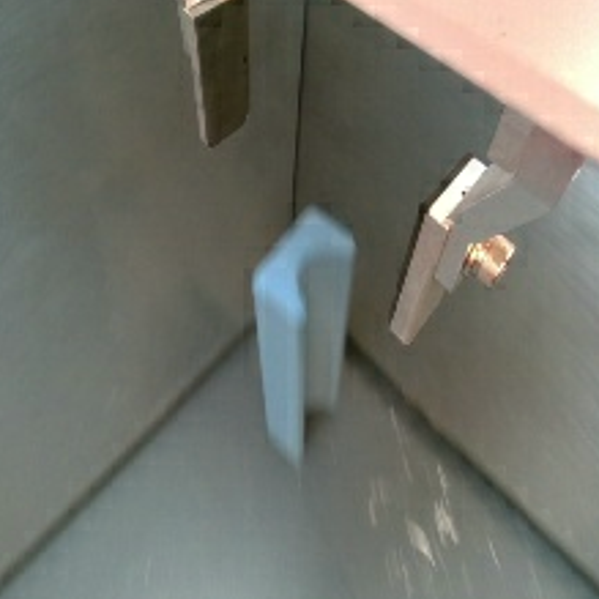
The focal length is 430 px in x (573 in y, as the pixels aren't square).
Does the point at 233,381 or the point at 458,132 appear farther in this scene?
the point at 233,381

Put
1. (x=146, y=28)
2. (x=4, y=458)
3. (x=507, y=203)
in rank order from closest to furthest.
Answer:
(x=507, y=203) < (x=4, y=458) < (x=146, y=28)

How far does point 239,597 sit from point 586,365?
0.181 m

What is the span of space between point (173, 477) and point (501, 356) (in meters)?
0.176

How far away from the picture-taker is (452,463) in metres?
0.233

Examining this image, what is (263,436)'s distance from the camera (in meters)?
0.240

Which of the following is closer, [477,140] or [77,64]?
[77,64]

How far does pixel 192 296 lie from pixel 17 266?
3.47 inches

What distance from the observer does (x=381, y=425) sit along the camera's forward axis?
0.243m

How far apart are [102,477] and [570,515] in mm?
229

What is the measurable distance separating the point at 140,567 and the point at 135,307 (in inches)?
3.88

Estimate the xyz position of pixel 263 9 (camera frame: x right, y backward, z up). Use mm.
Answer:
(-22, -261, 135)

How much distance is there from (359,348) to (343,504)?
2.71 inches

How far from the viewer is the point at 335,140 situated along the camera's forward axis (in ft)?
0.879

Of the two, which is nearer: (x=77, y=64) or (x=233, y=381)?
(x=77, y=64)

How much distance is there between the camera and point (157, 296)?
234mm

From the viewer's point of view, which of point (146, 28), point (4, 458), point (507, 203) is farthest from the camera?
point (146, 28)

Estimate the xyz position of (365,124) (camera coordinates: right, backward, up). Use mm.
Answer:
(39, -258, 79)

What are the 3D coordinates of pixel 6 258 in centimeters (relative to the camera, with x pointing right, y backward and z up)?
(-13.8, -19.4, 1.5)

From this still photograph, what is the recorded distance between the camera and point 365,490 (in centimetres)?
22.6

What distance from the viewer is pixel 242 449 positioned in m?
0.236

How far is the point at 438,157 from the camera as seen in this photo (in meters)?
0.237

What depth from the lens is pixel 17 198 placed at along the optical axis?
196 mm
